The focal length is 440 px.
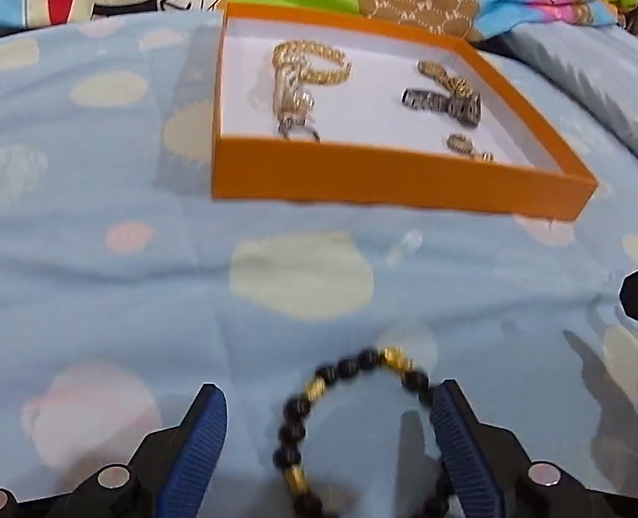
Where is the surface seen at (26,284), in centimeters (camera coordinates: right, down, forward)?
(-10.9, 0.9, 13.7)

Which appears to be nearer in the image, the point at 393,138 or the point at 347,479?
the point at 347,479

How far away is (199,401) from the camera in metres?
0.105

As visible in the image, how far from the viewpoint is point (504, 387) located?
0.148 metres

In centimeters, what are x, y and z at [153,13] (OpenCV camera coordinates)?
(-14.2, -21.2, 31.9)

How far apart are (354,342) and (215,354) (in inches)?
1.86

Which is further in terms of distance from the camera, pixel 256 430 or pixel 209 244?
pixel 209 244

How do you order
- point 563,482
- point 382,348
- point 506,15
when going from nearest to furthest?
1. point 563,482
2. point 382,348
3. point 506,15

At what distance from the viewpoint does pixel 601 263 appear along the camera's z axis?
0.693ft

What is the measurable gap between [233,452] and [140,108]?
191mm

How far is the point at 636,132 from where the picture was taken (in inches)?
13.09

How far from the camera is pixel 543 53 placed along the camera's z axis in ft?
1.364

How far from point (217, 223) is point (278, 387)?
2.87 inches

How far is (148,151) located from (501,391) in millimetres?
188

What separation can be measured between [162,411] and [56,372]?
38 mm

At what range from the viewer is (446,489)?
11.8cm

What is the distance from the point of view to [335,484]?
0.116 m

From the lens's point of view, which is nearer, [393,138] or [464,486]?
[464,486]

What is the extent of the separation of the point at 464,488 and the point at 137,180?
17.4cm

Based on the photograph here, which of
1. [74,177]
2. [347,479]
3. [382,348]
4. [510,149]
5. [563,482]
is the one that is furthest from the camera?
[510,149]

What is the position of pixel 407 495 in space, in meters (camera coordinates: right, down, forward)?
(0.026, 0.071, 0.117)

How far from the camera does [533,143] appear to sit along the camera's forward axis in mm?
264

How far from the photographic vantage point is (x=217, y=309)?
5.82 inches
